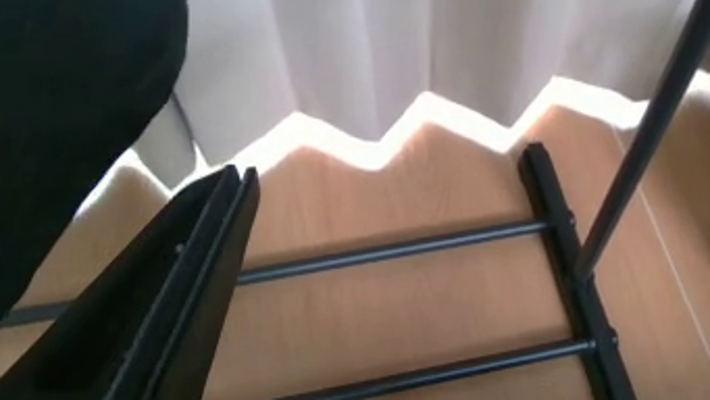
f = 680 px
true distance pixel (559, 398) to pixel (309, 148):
47.9 cm
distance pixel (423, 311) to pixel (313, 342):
13.6 cm
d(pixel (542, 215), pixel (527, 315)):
14.0 cm
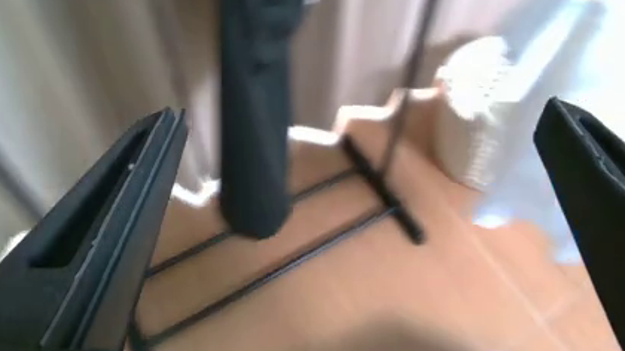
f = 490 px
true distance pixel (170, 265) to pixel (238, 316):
22.0 cm
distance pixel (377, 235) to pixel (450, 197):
26.8 cm
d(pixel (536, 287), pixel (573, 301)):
9.8 cm
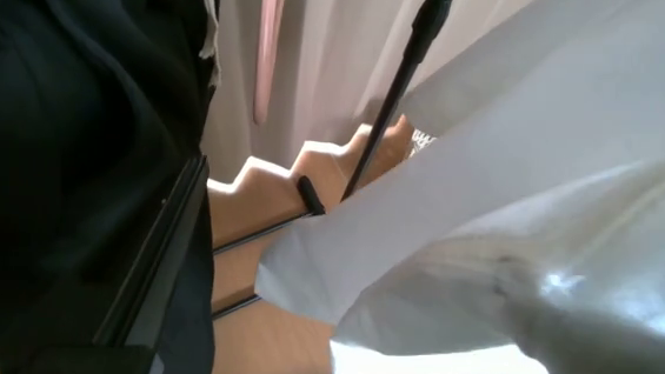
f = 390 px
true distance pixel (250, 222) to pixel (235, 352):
35.6 cm
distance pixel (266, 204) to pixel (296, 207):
9.1 cm
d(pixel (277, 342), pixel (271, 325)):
4.8 cm
